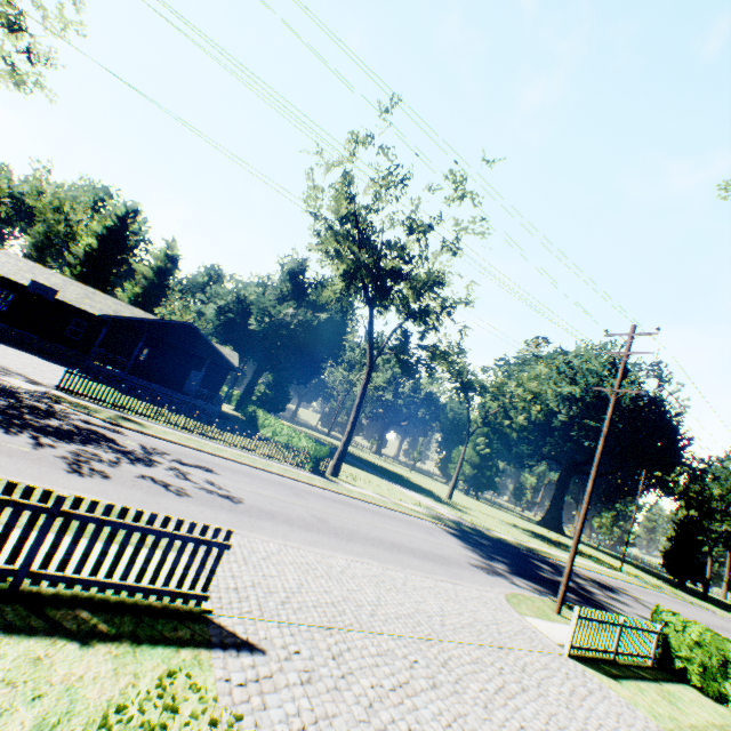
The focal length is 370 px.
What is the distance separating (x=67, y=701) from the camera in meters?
3.63

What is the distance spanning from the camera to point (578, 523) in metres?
14.1

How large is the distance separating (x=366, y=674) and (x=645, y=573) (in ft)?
236

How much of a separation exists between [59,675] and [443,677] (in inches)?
234

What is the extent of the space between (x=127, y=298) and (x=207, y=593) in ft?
236

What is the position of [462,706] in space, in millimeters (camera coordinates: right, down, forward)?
(1596, 5637, 6043)

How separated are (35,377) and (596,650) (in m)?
26.2

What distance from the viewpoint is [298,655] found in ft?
18.7

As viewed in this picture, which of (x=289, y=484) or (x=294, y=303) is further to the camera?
(x=294, y=303)

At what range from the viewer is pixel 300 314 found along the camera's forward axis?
4509cm

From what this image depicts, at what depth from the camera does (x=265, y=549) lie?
352 inches

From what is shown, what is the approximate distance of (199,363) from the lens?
115 ft

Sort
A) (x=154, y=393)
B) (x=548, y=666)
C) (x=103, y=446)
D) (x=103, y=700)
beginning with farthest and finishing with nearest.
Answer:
(x=154, y=393), (x=103, y=446), (x=548, y=666), (x=103, y=700)

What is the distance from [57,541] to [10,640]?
1.13m

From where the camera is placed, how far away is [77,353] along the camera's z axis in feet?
101

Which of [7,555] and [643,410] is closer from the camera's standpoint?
[7,555]

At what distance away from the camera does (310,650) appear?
5906 mm

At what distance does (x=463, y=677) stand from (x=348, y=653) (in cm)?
244

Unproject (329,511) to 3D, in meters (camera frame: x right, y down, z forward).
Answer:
(-1.53, 6.20, 15.56)

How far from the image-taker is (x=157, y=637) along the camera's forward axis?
4.89m

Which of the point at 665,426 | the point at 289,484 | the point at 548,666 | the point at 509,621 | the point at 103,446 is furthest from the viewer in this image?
the point at 665,426

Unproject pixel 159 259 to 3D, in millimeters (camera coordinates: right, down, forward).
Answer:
(-37369, -19150, 66250)
